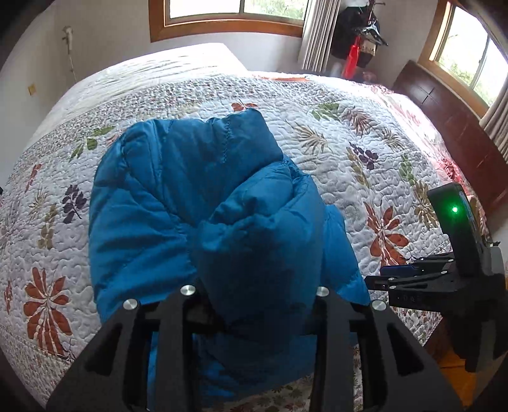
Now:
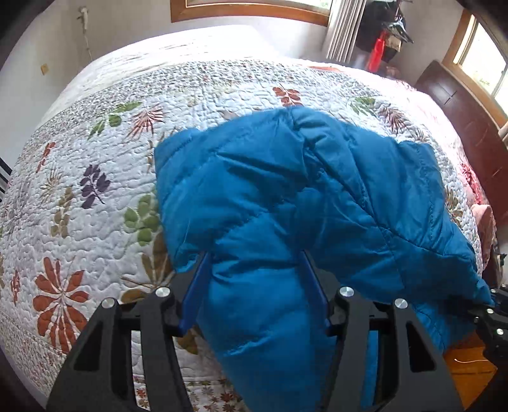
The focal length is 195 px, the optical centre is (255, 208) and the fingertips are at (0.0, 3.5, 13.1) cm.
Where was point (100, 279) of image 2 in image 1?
[77, 283]
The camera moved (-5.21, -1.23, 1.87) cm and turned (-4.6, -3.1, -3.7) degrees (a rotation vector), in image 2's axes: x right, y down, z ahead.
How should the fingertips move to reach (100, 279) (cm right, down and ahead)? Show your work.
In image 1: (77, 283)
Lens distortion: too large to triangulate
Estimated depth ≈ 16.7 cm
Right of the camera ≈ -18.6 cm
Down from the camera ≈ 8.6 cm
From the fingertips = (right, down, depth) - fingertips = (-18.6, 8.6, 16.7) - (0.0, 3.5, 13.1) = (-18.6, 5.1, 3.6) cm
Between the fingers? no
